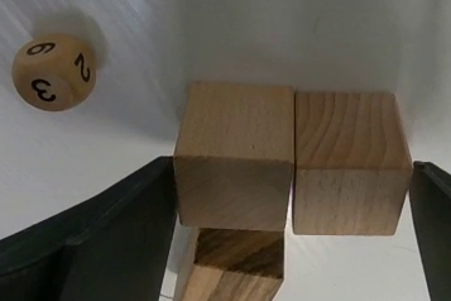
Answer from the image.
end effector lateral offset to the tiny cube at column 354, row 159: 0.017 m to the right
